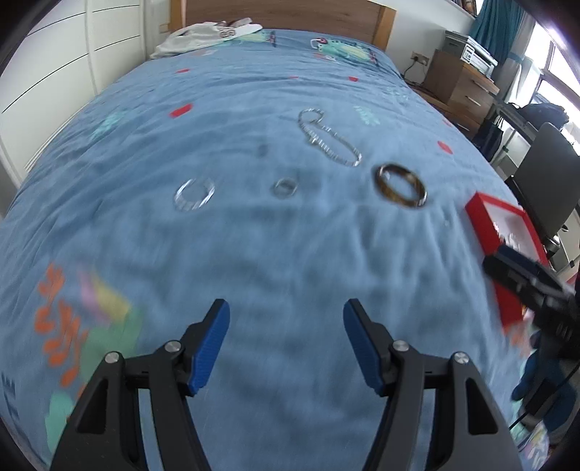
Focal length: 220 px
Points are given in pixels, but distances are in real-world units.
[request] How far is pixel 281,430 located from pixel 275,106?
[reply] 426 millimeters
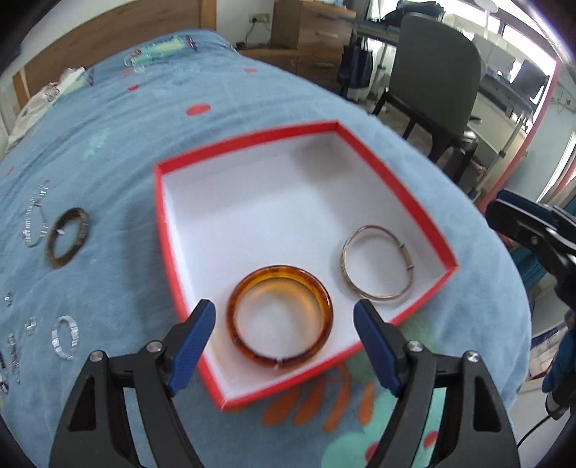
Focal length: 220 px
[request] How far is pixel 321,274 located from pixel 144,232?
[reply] 163 millimeters
